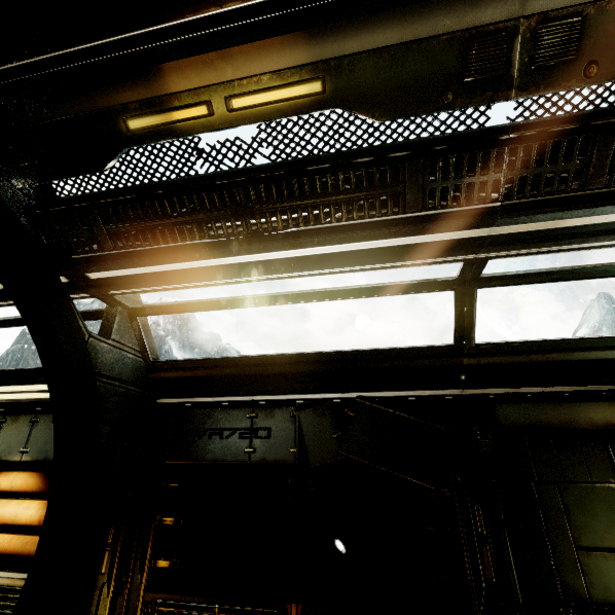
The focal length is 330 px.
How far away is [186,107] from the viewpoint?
7.17ft

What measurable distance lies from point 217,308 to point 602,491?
159 inches

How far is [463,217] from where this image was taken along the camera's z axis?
2338 millimetres

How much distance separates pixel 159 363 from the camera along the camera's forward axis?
3894 mm

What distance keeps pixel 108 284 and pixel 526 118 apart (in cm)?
359

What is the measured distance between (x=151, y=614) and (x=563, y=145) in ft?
17.1

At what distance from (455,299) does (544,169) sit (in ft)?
4.35

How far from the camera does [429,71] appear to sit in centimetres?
197

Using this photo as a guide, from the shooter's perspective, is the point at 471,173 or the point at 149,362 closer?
the point at 471,173

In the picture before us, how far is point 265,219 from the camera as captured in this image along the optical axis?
250cm

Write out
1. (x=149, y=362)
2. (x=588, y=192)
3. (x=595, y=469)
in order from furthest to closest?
(x=149, y=362), (x=595, y=469), (x=588, y=192)

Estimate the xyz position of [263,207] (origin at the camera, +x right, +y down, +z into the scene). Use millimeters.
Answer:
(-329, -749, 2452)

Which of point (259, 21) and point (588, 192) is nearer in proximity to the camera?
point (259, 21)

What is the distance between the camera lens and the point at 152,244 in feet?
8.83

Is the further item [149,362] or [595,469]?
[149,362]

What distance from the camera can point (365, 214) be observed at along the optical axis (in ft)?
7.90

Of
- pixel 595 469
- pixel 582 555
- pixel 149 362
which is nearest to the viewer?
pixel 582 555

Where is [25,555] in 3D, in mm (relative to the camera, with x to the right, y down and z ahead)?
(-3253, 2857, 3699)

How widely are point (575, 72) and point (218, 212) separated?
2357mm

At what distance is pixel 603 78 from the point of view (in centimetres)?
191

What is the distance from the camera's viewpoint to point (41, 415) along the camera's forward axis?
4348 millimetres

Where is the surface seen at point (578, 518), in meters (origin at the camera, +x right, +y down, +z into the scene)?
(2.41, 1.88, 2.98)

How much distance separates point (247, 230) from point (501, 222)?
1.85 m
